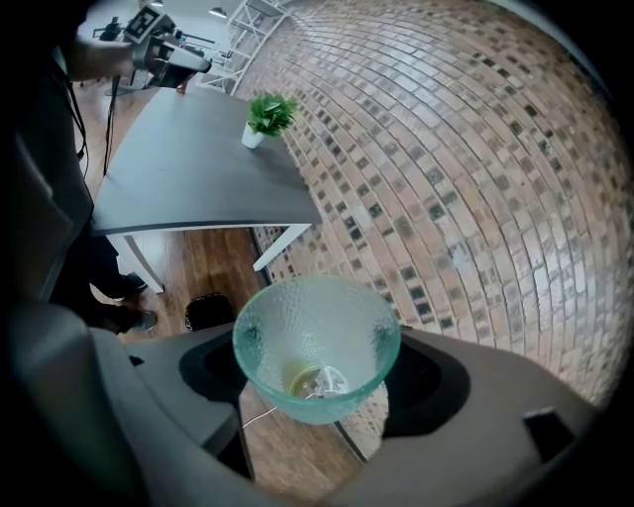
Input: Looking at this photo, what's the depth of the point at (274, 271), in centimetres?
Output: Its depth is about 104.8 cm.
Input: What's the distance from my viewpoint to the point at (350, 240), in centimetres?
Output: Roughly 62.5 cm.
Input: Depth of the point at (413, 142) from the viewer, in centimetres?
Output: 39.9 cm or so.
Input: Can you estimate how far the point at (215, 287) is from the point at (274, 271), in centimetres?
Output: The distance is about 43.2 cm.
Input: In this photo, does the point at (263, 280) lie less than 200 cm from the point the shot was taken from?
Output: yes
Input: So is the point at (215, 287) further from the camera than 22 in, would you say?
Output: yes
